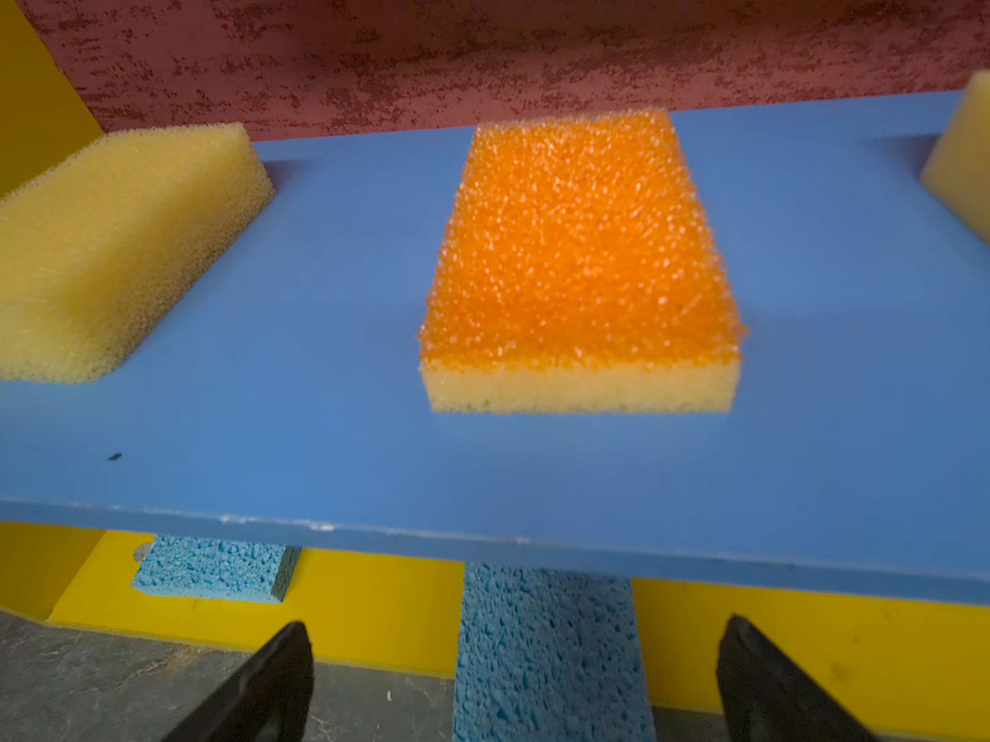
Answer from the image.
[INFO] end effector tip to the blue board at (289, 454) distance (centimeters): 6
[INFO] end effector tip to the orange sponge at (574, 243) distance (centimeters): 9
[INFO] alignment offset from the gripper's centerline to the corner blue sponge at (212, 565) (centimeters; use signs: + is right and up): -14, -8
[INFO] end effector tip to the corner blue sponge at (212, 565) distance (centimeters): 19
